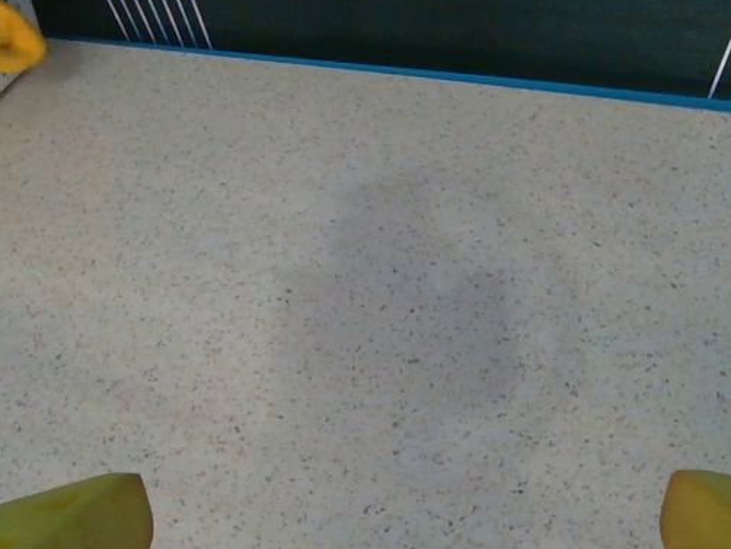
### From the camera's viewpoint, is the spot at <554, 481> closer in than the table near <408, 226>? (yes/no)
yes

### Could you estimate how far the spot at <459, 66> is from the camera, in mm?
~544 mm

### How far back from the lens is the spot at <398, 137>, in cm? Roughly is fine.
~49 cm

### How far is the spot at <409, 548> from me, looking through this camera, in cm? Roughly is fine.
~30 cm

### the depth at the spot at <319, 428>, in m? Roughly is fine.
~0.35 m

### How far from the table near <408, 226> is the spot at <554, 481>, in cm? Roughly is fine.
~21 cm

